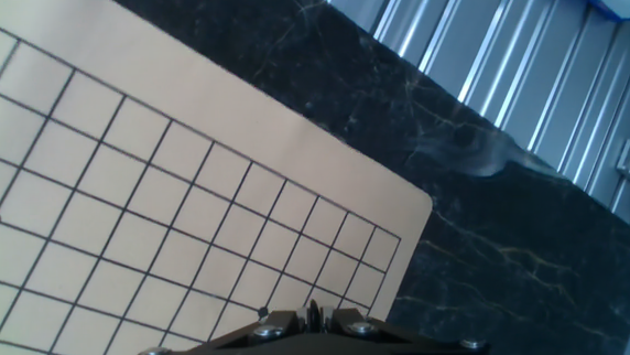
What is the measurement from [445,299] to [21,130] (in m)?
0.27

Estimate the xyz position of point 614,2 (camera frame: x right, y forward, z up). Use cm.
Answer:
(21.8, 36.0, 12.7)

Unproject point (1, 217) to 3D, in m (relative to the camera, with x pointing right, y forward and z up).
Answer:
(-0.130, 0.209, -0.017)

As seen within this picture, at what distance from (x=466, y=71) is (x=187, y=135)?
0.19 meters

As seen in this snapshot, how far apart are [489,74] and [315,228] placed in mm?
163

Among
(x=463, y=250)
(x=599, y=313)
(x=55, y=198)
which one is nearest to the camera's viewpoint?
(x=55, y=198)

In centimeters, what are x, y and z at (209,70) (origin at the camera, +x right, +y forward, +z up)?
(-5.1, 24.4, 5.2)

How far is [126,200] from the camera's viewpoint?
9.14 inches

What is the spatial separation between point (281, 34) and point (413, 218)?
5.58 inches

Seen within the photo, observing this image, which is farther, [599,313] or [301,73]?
[599,313]

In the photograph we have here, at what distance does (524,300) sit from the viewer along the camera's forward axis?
382 mm

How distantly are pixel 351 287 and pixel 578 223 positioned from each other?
0.22 m

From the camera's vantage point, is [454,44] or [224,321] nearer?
[224,321]

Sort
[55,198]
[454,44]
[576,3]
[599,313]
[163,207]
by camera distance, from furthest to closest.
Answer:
[599,313] → [576,3] → [454,44] → [163,207] → [55,198]

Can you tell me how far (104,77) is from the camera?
222 millimetres

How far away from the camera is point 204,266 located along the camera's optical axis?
0.833 feet

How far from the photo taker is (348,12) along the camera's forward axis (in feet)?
0.91

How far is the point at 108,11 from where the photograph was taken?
22.0cm

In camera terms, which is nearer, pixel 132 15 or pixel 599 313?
pixel 132 15

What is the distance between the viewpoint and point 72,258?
224 mm

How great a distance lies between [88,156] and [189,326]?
3.86 inches

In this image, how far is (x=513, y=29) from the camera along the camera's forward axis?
1.127ft

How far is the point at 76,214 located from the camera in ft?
0.73
